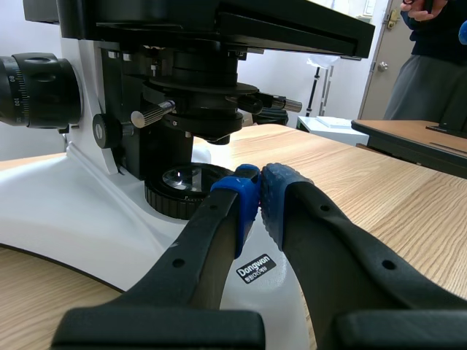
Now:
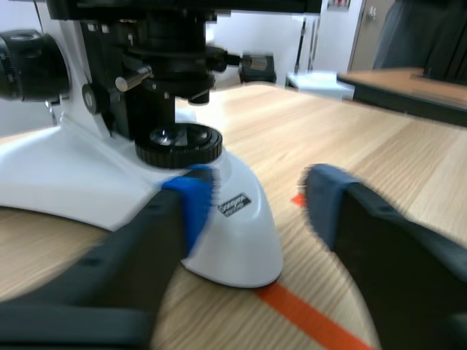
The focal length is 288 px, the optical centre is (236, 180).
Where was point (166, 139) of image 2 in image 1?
[180, 182]
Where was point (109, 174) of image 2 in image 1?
[112, 217]
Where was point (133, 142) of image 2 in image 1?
[142, 182]
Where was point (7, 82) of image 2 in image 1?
[13, 105]
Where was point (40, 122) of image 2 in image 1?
[52, 146]
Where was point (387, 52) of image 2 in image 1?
[401, 102]
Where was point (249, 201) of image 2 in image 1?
[273, 264]
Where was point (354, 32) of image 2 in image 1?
[365, 81]
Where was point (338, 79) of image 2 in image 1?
[354, 126]
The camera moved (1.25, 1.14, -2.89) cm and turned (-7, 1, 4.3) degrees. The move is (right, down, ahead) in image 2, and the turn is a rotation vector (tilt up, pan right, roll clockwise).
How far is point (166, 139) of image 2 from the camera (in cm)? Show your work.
Same point in image 1: (180, 182)
Lens distortion: small
Corrected for the turn = (180, 182) rotated by (7, -1, -4.3) degrees = (173, 151)
Disparity in y = 151 - 139 = 12 px
Pixels from centre = 151 - 180 = -29 px
Depth = (focal length × move down - pixels from centre × move ahead) / disparity = (288 × 1.14 - (-29) × (-2.89)) / 12 = (328.32 - 83.81) / 12 = 244.51 / 12 = 20.4 cm
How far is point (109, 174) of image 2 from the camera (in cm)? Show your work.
Same point in image 1: (112, 217)
Lens distortion: small
Corrected for the turn = (112, 217) rotated by (7, -1, -4.3) degrees = (109, 191)
Disparity in y = 191 - 174 = 17 px
Pixels from centre = 191 - 180 = 11 px
Depth = (focal length × move down - pixels from centre × move ahead) / disparity = (288 × 1.14 - 11 × (-2.89)) / 17 = (328.32 - (-31.79)) / 17 = 360.11 / 17 = 21.2 cm
